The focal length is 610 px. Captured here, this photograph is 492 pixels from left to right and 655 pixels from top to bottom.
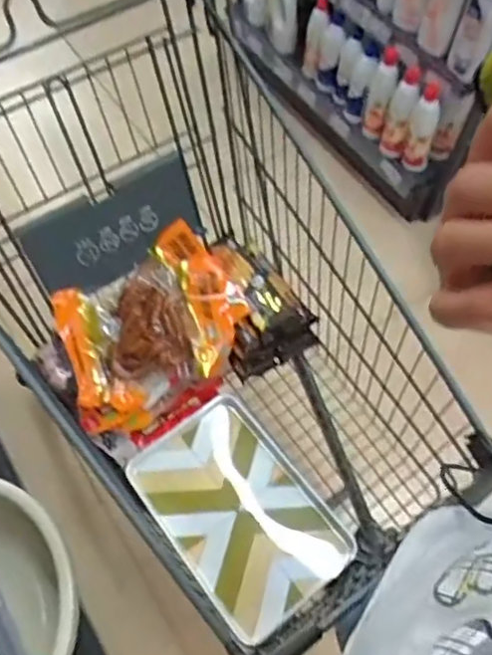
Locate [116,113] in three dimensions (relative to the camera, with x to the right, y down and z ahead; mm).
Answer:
(-176, -290, 814)

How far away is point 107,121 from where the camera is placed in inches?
32.11

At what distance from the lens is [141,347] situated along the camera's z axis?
36.03 inches

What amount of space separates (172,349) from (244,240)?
10.39 inches

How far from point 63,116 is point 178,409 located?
46.8cm

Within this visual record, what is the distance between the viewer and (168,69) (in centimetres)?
82.7

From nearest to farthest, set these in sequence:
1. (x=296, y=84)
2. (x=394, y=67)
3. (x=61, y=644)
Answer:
(x=61, y=644) → (x=394, y=67) → (x=296, y=84)

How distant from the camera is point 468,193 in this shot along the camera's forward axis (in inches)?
8.66

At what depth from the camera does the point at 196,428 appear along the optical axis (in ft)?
3.08

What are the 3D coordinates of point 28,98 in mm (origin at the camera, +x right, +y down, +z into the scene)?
(-267, -283, 737)

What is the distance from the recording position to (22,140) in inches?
30.09

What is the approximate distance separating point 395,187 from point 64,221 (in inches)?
43.69

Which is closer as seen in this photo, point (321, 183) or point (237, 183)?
point (321, 183)

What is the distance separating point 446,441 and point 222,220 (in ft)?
1.63

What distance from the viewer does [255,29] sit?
71.00 inches

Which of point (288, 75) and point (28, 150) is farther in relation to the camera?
point (288, 75)

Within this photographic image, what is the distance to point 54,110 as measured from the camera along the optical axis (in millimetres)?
767

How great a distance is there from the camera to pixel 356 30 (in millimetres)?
1528

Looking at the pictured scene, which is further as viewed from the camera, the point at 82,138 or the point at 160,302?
the point at 160,302

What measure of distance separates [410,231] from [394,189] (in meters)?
0.13

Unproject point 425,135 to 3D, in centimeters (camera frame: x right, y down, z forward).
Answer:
(43.9, -47.0, 147.9)

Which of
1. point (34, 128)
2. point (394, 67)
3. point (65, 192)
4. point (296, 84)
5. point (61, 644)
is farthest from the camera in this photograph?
point (296, 84)

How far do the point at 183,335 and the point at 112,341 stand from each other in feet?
0.41
